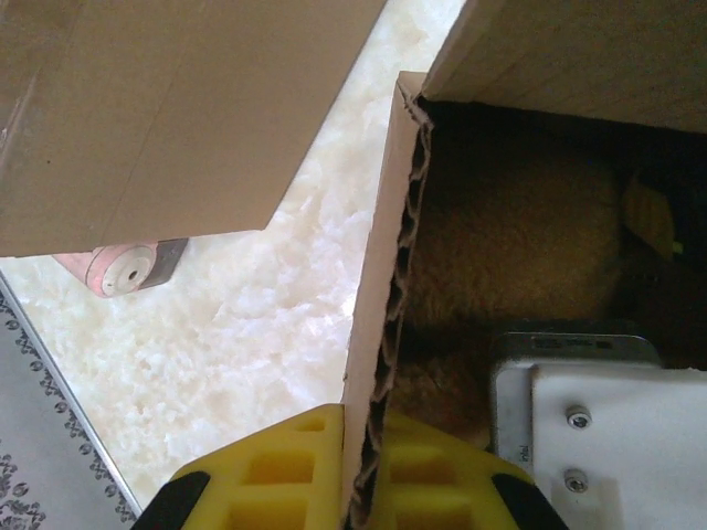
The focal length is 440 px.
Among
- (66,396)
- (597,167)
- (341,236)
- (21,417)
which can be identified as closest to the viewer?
(597,167)

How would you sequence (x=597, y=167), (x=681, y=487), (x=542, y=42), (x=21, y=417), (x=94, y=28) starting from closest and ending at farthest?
(x=542, y=42)
(x=681, y=487)
(x=94, y=28)
(x=597, y=167)
(x=21, y=417)

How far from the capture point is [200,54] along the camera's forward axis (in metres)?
0.192

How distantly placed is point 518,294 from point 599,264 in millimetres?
35

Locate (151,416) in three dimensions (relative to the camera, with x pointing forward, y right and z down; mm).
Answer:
(439, -198, 151)

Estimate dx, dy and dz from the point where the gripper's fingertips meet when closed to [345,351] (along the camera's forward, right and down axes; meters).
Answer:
(0.268, -0.002, 0.035)

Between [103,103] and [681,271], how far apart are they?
0.223 meters

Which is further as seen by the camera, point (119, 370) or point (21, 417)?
point (21, 417)

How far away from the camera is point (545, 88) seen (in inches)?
3.06

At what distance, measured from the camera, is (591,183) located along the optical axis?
16.7cm

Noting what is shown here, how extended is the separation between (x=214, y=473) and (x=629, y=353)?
0.095m

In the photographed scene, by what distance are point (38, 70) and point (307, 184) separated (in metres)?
0.222

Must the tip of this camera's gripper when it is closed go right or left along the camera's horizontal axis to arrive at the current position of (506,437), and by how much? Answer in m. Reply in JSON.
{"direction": "right", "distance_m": 0.041}

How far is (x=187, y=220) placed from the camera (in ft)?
0.861

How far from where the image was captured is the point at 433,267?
161mm

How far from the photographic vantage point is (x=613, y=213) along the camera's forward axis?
0.167 metres

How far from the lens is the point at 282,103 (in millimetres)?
270

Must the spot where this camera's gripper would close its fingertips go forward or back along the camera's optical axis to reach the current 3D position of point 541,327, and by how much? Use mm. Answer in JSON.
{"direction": "forward", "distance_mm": 29}

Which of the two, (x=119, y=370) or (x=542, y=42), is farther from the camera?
(x=119, y=370)

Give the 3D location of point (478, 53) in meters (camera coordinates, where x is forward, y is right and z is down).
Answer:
(0.065, 0.020, -0.033)

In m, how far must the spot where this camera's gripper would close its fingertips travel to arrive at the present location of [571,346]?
0.061

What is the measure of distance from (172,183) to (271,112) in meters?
0.078

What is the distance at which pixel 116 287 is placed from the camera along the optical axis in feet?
1.092

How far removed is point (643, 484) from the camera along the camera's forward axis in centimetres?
9.9

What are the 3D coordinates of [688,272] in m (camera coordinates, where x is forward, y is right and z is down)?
(0.151, 0.120, 0.001)

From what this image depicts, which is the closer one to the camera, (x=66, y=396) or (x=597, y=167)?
(x=597, y=167)
